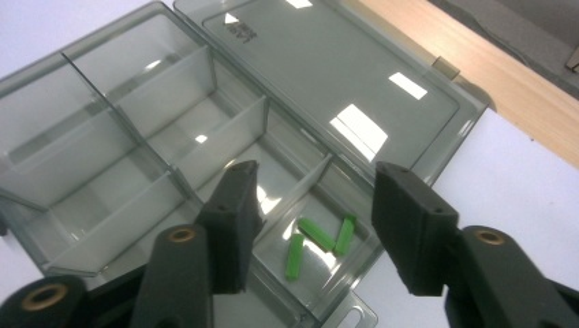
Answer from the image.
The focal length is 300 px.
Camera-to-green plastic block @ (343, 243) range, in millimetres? I'd estimate 171 mm.
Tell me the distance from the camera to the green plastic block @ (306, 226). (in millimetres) About 174 mm.
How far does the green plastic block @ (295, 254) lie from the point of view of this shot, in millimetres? Close to 165 mm.
